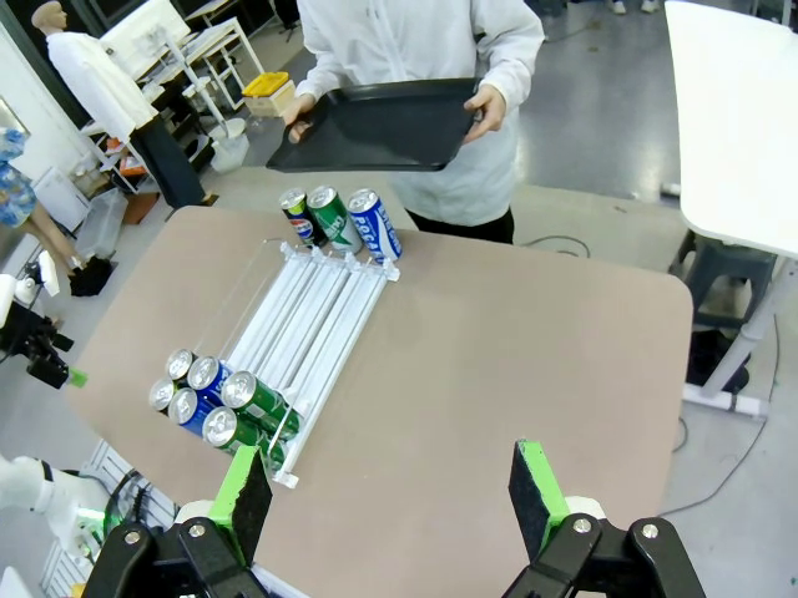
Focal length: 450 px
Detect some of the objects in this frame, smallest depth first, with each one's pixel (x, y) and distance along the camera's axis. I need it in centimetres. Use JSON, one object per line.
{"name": "green soda can", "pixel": [222, 429], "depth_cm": 50.6}
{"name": "green soda can", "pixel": [242, 391], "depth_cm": 52.8}
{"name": "blue soda can", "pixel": [188, 410], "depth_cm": 53.7}
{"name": "blue soda can", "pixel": [207, 375], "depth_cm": 55.8}
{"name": "blue soda can", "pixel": [365, 208], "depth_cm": 66.6}
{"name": "green soda can", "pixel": [326, 203], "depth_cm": 70.2}
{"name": "white can rack", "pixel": [307, 325], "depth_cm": 73.3}
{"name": "white table", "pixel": [736, 75], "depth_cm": 81.8}
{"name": "black stool", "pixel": [712, 259], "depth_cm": 113.0}
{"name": "mannequin", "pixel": [115, 101], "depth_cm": 177.0}
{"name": "mannequin", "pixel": [20, 208], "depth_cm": 204.7}
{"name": "clear plastic bin", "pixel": [97, 237], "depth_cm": 267.6}
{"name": "white table", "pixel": [203, 46], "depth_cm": 274.3}
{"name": "white trash bin", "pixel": [231, 147], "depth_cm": 285.4}
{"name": "yellow container", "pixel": [273, 105], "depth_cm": 303.6}
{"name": "yellow container", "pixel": [266, 84], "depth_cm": 311.0}

